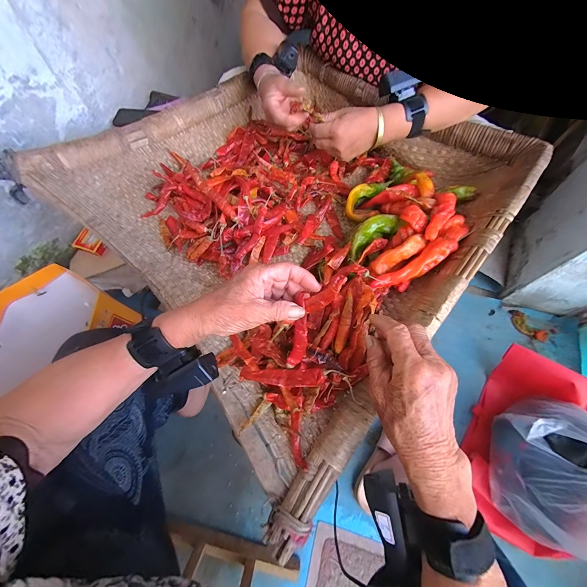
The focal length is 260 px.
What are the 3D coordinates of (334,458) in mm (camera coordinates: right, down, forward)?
(44, 174, 282)

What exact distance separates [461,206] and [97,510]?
0.663 meters

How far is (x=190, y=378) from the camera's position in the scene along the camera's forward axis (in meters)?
0.278

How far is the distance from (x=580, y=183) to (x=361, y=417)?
33.58 inches

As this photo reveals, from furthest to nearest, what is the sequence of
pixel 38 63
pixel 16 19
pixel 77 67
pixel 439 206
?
pixel 77 67 → pixel 38 63 → pixel 16 19 → pixel 439 206

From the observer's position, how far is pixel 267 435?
0.319 m

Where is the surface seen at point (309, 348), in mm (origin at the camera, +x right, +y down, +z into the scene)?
(20, 67, 328)

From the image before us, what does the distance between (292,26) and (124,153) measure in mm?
420

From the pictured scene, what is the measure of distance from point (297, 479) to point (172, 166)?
561 mm

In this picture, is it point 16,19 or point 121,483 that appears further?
point 16,19

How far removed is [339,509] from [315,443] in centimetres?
46.8

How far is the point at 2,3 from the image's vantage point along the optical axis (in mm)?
424

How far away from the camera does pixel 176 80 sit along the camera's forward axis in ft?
2.915

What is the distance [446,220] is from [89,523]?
57.1 cm

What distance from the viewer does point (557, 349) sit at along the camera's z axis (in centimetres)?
78.2

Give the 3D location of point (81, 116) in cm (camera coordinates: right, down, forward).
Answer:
(-50.6, -42.5, 62.1)

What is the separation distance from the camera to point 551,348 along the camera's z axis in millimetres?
787

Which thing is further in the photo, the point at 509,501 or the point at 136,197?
the point at 509,501

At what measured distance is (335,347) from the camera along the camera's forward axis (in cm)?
33.7

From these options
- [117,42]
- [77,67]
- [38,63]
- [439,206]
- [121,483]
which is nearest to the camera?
[121,483]

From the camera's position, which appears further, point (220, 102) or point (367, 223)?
point (220, 102)

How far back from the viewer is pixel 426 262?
0.354m

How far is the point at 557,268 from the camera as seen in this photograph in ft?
2.149
